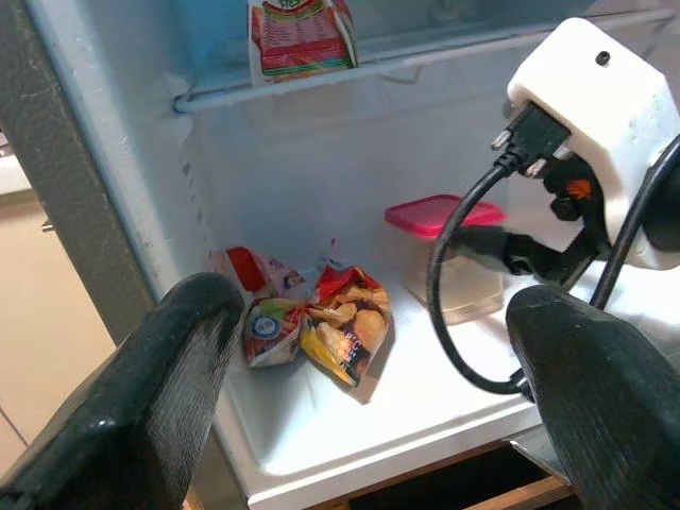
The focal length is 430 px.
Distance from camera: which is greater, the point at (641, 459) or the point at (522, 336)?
The point at (522, 336).
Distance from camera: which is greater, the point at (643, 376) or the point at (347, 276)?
The point at (347, 276).
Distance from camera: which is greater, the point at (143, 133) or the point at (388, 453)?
The point at (388, 453).
